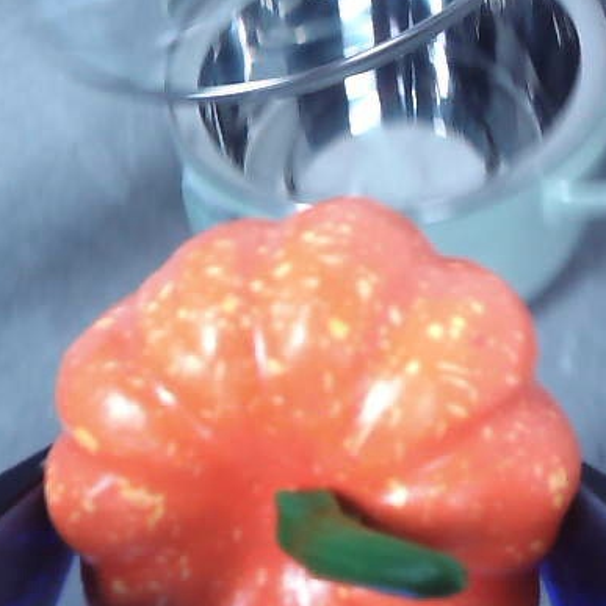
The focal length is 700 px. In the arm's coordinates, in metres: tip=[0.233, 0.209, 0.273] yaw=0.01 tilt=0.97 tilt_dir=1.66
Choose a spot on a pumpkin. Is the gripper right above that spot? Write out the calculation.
Pumpkin: pixel (317, 450)
Going straight down, the gripper lands at: (304, 451)
Gap right in the image ≈ 0.007 m
Gap up in the image ≈ -0.020 m
Image right, in the arm's axes = (cos(yaw), sin(yaw)) = (cos(0.01), sin(0.01)) = (1.000, 0.010)
Image up, in the arm's axes = (-sin(yaw), cos(yaw)) = (-0.010, 1.000)
Move = gap right × image right + gap up × image up = 0.007 × (1.000, 0.010) + (-0.020) × (-0.010, 1.000) = (0.007, -0.020) m
Target = tip + move = (0.233, 0.209) + (0.007, -0.020) = (0.240, 0.189) m
Length of the move = √(0.007² + (-0.020)²) = 0.021 m
Lined up (within 0.02 m)? 0.021 ≥ 0.02, so no
